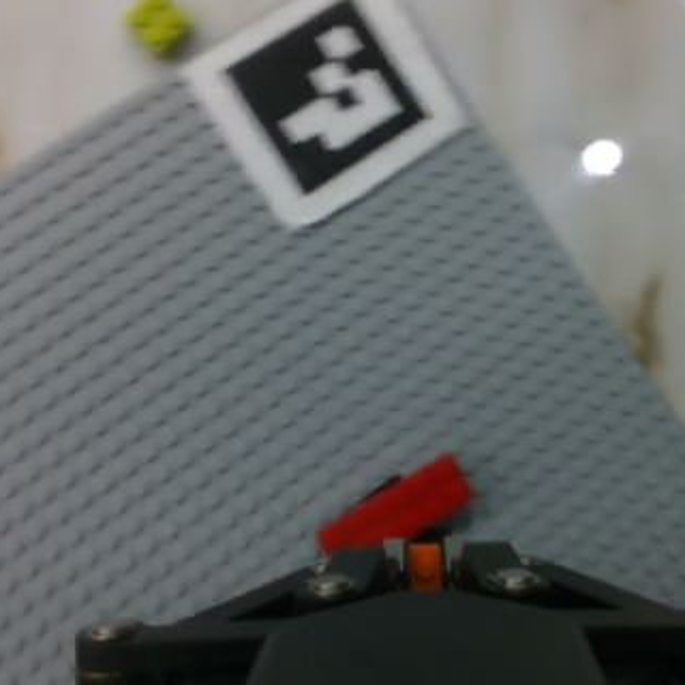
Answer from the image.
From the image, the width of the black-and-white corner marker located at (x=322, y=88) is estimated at 72 mm.
